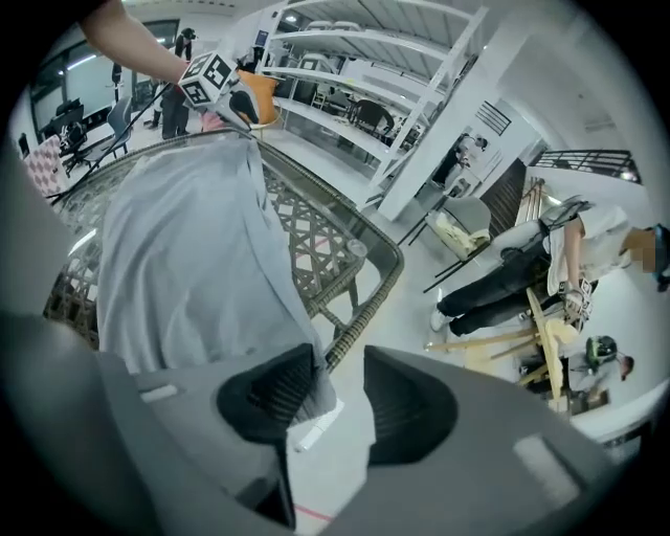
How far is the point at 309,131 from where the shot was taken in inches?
80.59

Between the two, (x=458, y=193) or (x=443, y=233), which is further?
(x=458, y=193)

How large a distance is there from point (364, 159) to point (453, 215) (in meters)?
1.370

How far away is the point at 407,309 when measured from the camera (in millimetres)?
1179

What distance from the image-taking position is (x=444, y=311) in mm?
1103

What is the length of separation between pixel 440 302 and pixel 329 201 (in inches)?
51.43

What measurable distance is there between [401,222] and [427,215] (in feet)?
2.434

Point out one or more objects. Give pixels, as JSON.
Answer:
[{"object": "pants", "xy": [177, 242]}]

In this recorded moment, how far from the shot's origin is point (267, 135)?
1689 mm

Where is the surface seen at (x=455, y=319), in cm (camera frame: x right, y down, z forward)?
(98.6, 43.8, 108.9)

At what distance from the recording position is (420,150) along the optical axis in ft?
3.894

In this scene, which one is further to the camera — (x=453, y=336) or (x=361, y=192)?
(x=361, y=192)

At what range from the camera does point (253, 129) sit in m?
1.029

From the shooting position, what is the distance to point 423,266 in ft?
5.004

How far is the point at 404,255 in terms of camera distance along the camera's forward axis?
4.940ft

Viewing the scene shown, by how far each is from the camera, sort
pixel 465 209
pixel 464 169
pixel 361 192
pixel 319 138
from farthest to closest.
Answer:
pixel 464 169 > pixel 319 138 > pixel 361 192 > pixel 465 209

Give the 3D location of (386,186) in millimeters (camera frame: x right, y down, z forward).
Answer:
(634, -1020, 1826)

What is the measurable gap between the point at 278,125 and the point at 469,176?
378.9cm
